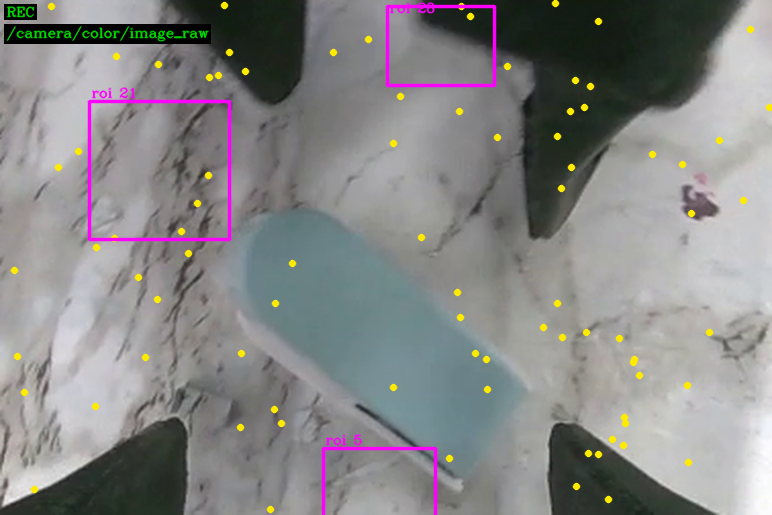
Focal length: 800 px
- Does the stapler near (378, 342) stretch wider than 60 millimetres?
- no
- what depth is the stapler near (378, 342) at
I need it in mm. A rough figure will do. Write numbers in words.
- one hundred forty-three millimetres
